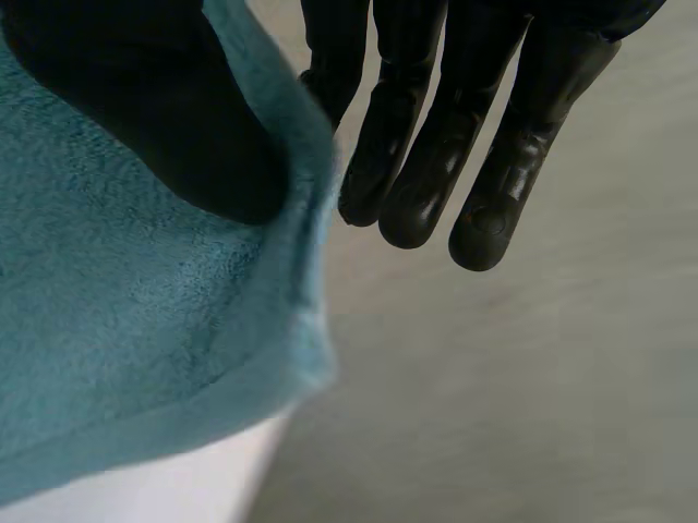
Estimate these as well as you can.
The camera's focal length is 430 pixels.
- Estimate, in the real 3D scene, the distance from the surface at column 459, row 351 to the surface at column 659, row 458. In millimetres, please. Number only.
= 372
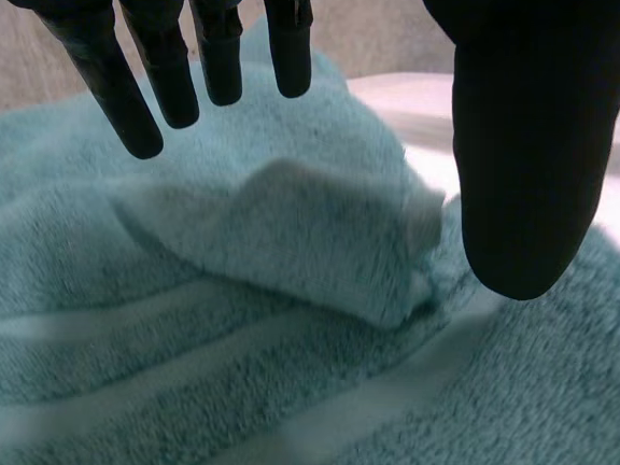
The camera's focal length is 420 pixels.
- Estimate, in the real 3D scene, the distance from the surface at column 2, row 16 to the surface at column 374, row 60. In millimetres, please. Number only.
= 617
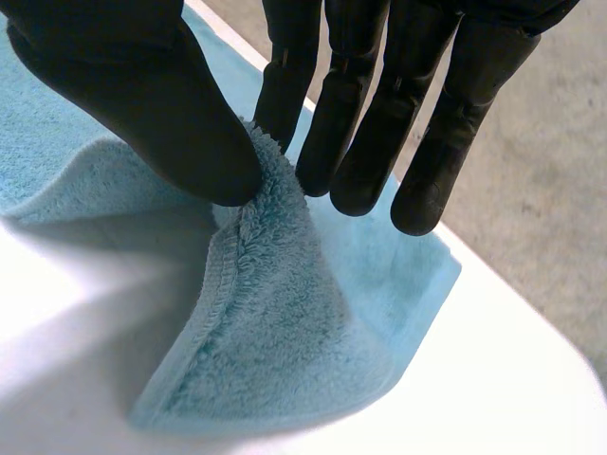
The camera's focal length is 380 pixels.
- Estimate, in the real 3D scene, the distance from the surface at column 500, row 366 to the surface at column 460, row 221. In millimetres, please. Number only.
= 296
